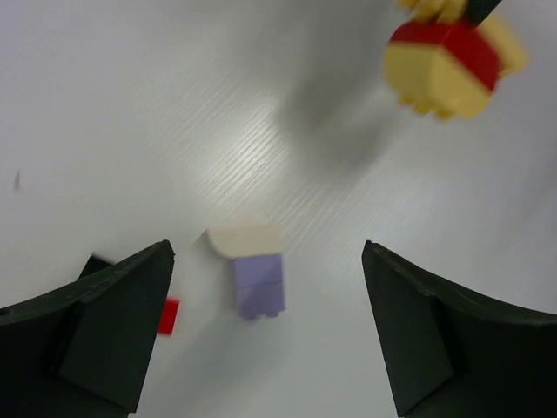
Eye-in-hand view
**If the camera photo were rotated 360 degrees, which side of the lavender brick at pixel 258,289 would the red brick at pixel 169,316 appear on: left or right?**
left

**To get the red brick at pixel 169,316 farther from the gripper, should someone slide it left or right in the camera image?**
left

